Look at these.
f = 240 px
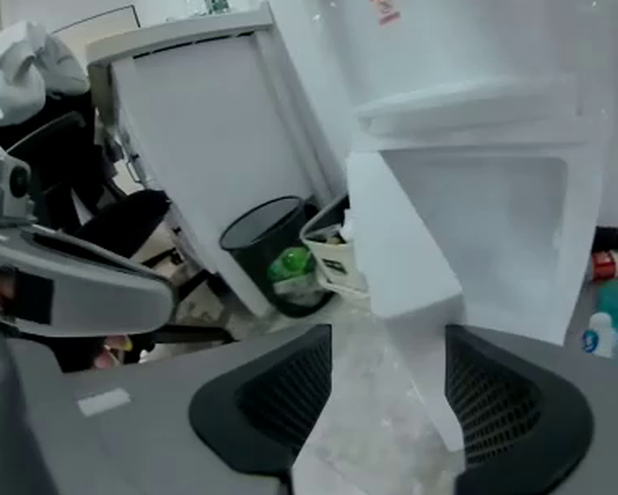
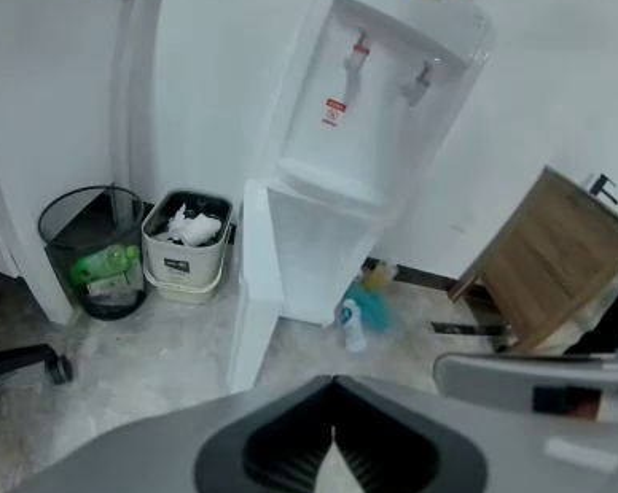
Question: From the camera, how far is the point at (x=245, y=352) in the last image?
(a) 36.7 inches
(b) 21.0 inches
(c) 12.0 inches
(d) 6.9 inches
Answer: (c) 12.0 inches

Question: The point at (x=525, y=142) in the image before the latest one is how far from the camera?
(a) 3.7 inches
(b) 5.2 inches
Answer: (b) 5.2 inches

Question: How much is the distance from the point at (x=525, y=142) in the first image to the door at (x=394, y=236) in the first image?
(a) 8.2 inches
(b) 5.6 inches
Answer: (b) 5.6 inches

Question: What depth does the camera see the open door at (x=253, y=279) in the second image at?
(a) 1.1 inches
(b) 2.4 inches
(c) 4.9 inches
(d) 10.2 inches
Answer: (d) 10.2 inches

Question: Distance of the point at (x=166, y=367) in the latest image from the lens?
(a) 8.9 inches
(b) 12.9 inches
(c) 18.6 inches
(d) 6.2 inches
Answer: (c) 18.6 inches

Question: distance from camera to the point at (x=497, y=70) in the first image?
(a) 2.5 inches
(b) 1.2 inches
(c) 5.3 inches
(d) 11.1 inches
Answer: (c) 5.3 inches

